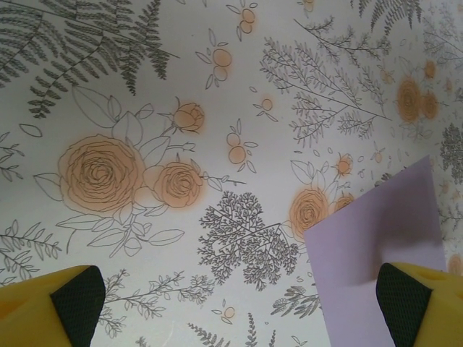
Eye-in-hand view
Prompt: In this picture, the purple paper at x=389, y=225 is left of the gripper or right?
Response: Right.

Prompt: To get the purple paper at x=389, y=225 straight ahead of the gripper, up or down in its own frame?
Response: Down.

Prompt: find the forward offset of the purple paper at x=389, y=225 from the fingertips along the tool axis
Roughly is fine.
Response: 15 cm.

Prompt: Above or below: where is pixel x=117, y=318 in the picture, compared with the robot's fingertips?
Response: Below.

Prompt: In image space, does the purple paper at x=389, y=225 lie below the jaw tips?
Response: No.

